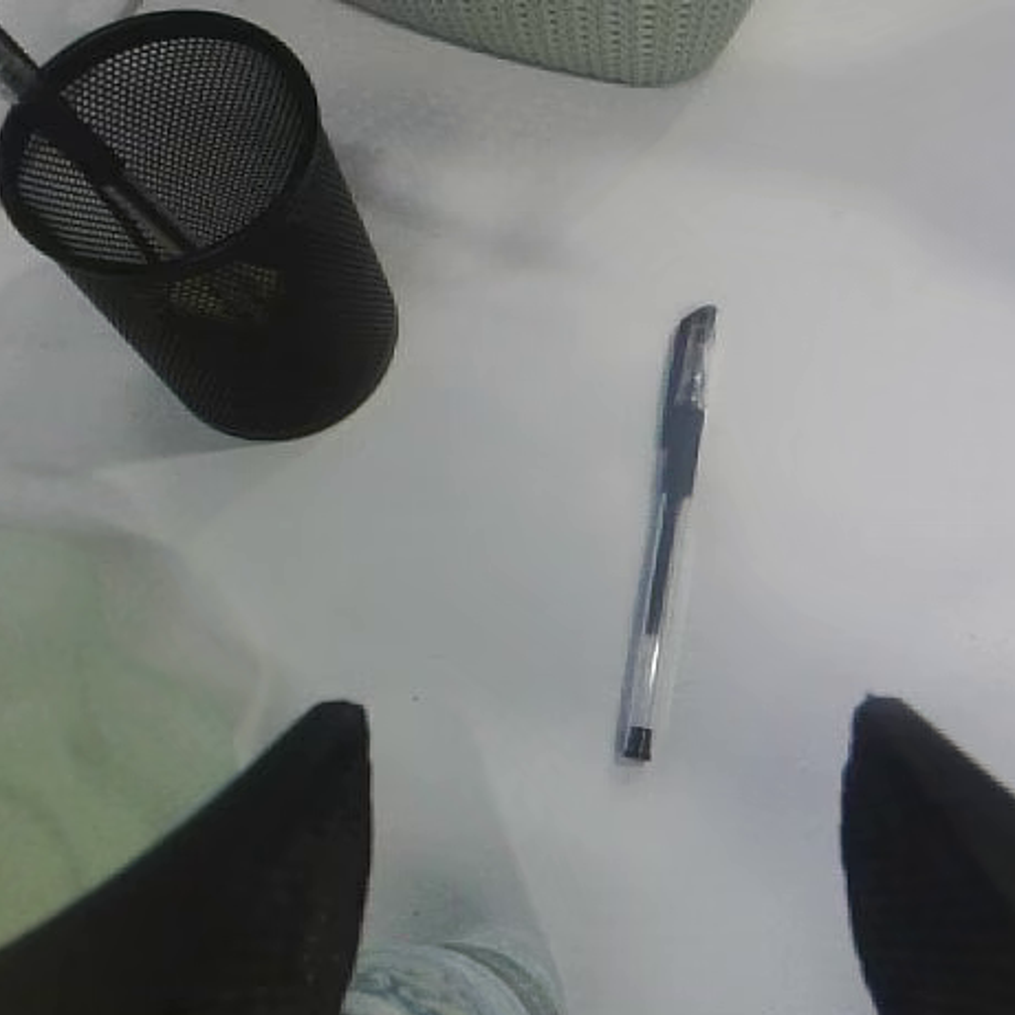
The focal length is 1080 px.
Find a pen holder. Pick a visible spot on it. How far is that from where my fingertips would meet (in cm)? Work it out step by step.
Where the fingertips would meet: pixel (608, 777), depth ~ 12.0 cm
Pen holder: pixel (201, 221), depth ~ 35.0 cm
Ahead = object depth - fingertip depth = 35.0 - 12.0 = 23.0 cm
Right of the fingertips ~ -12.6 cm
Down from the fingertips ~ -11.9 cm
Total distance = sqrt(ahead**2 + right**2 + down**2) = sqrt(23.0**2 + (-12.6)**2 + (-11.9)**2) = 28.8 cm
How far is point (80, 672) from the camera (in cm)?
30.2
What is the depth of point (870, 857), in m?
0.108
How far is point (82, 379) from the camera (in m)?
0.373
